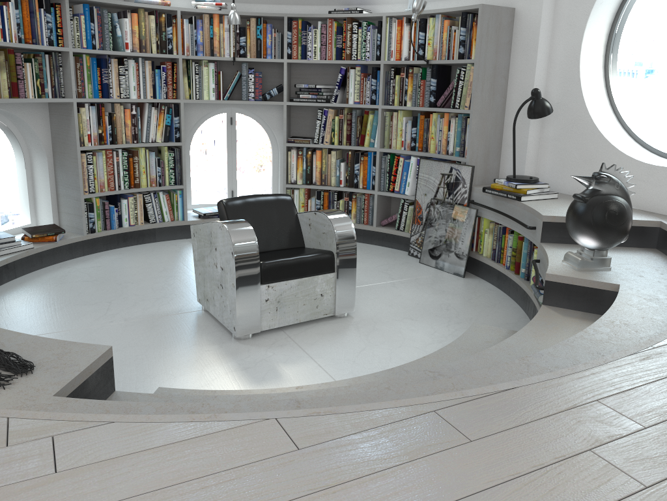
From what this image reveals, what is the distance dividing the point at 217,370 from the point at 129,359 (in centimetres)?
50

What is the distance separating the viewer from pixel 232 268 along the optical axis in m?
3.20

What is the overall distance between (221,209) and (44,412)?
2488 millimetres

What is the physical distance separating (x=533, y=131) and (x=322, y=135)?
6.26 feet

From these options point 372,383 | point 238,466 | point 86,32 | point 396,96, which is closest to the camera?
point 238,466

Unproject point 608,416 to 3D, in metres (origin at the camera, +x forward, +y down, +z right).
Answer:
(1.34, 0.42, 0.64)

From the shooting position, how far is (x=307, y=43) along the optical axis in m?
5.21

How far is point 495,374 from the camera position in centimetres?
189

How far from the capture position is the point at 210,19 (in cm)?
512

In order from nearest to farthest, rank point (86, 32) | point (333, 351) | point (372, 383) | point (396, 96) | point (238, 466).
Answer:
point (238, 466), point (372, 383), point (333, 351), point (86, 32), point (396, 96)

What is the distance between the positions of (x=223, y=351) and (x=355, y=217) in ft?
8.55

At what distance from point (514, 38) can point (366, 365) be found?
9.54 feet

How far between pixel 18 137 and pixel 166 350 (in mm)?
2675

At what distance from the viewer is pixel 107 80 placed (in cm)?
480

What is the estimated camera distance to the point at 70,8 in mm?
4467

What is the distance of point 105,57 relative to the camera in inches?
189

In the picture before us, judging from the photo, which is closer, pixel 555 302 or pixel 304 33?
pixel 555 302

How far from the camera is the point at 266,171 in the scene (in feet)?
105

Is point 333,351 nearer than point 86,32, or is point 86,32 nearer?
point 333,351

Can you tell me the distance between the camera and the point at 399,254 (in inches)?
203

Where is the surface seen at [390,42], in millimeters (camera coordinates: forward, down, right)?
(4990, -1643, 493)

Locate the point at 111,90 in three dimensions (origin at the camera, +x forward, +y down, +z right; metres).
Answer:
(4.86, -1.20, -1.87)
